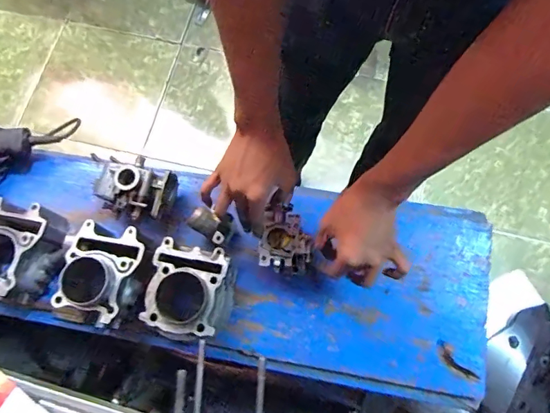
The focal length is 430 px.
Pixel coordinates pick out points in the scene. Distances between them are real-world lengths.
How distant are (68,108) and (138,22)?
0.354 metres

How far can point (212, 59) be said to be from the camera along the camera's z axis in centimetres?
130.0

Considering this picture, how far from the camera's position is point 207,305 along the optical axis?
55.0 centimetres

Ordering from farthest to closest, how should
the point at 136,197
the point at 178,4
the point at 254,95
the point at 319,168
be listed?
1. the point at 178,4
2. the point at 319,168
3. the point at 136,197
4. the point at 254,95

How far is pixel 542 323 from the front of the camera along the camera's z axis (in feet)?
2.837

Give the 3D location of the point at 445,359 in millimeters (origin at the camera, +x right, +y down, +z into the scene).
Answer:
(233, 210, 587)

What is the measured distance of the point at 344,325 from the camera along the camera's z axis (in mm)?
608

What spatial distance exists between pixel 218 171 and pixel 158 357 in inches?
20.74

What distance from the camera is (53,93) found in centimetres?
128.9

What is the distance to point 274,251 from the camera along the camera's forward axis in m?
0.594

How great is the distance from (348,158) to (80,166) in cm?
73.3

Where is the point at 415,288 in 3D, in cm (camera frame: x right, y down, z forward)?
(19.9, 11.6, 60.6)

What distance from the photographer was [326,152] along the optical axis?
3.954 ft

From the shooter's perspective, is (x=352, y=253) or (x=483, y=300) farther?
(x=483, y=300)

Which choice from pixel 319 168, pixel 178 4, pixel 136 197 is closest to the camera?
pixel 136 197

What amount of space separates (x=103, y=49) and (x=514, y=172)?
125.9 cm

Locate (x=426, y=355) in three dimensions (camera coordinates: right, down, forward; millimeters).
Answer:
(208, 205, 589)

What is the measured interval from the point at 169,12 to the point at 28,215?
0.992 m

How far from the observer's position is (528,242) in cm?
109.7

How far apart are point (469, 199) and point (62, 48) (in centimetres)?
129.4

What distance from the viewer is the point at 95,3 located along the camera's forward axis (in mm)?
1371

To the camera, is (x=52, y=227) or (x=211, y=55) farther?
(x=211, y=55)
